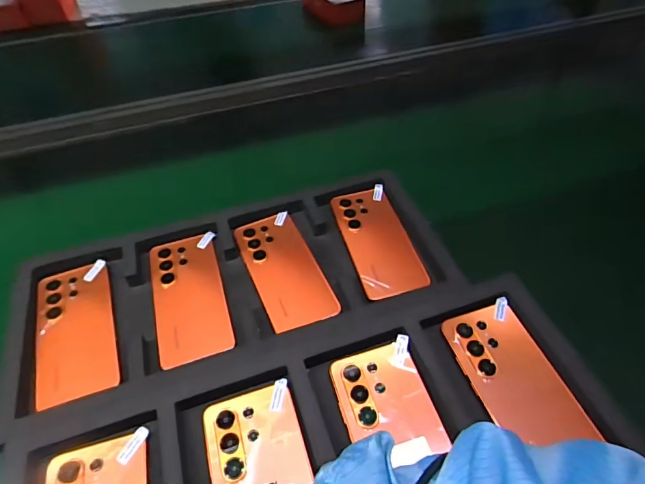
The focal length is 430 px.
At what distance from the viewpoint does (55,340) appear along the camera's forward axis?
0.463 metres

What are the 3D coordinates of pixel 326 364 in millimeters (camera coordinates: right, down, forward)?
(4, 115, 405)

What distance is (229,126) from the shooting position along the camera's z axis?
41.00 inches

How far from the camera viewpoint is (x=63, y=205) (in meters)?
0.976

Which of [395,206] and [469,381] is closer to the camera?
[469,381]

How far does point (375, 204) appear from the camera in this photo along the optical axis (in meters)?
0.577

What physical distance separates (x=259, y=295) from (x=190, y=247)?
118 mm

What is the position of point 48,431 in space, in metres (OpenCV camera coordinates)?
(-0.235, 0.163, 0.374)

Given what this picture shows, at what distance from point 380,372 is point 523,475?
0.598ft

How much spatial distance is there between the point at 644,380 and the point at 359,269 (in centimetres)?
81.3

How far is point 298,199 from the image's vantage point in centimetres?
57.6

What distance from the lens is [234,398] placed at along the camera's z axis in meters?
0.384

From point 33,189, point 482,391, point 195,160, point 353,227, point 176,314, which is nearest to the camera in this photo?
point 482,391

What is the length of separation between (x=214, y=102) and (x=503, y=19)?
998 mm

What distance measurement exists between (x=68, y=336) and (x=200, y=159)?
2.225 ft

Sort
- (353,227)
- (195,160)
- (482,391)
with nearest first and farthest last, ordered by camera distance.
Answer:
(482,391), (353,227), (195,160)

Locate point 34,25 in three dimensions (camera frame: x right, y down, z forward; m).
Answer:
(-0.741, -0.557, 1.122)

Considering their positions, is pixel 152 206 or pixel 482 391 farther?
pixel 152 206

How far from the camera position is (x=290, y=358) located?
40.2 cm

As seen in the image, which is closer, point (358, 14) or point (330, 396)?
point (330, 396)

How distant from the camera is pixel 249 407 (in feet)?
1.242

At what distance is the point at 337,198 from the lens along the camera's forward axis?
581mm

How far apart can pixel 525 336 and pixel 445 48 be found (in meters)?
0.791
